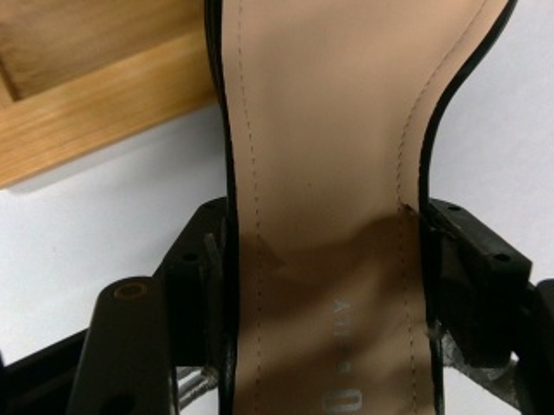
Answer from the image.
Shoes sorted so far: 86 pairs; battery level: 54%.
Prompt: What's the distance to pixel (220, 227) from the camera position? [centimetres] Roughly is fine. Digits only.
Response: 9

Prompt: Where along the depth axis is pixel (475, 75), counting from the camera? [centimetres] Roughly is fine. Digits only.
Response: 12

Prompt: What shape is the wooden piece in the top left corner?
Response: It has straight edges and looks like the corner of a rectangular box or tray.

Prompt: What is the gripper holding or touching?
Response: A tan shoe or sandal sole

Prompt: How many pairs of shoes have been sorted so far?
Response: So far, 86 pairs of shoes have been sorted.

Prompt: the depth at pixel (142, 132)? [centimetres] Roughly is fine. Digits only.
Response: 12

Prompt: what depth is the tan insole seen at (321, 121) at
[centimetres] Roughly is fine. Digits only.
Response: 9

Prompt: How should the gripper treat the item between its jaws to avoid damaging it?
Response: Squeeze it gently by its edges so the smooth surface isn't scuffed or creased.

